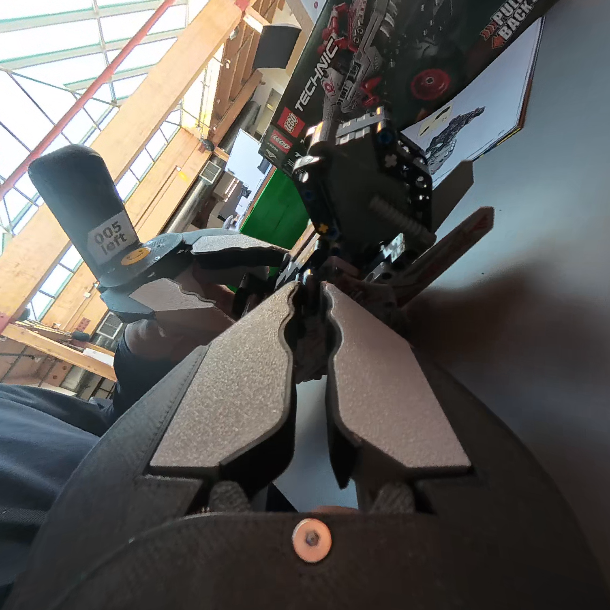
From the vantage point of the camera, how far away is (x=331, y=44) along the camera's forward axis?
12.46 inches

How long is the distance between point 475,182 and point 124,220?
0.259m

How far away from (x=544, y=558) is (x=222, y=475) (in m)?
0.056

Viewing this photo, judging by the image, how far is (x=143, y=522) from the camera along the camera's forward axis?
0.179ft

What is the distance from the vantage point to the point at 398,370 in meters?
0.086

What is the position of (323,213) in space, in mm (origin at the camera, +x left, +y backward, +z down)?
(-8, -146, -41)

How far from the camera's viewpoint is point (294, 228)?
61.4 centimetres

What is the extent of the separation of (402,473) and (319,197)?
0.111m

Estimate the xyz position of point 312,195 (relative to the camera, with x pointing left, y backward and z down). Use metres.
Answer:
(-0.003, -0.140, -0.046)

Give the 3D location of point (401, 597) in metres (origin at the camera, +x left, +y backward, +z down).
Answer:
(-0.013, -0.043, 0.039)

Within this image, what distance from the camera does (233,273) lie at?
261 millimetres

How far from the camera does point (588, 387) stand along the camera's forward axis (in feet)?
0.309

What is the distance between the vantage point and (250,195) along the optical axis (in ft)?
12.554

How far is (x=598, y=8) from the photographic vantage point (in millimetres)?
189

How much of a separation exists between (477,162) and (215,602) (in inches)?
9.93

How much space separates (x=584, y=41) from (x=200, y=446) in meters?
0.275

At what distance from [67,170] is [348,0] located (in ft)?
0.860

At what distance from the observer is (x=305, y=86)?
36.3 centimetres
